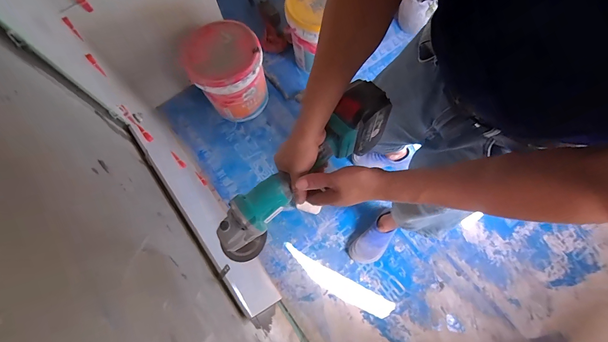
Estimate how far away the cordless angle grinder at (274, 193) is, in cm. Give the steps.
Edges: (223, 253), (386, 94)
Real span ~ 39.9 cm
Apparent span = sqrt((386 - 223)**2 + (253 - 94)**2) = 228 px
Focal length ~ 300 px
Depth = focal length * real span / apparent span = 300 * 39.9 / 228 = 52.5 cm
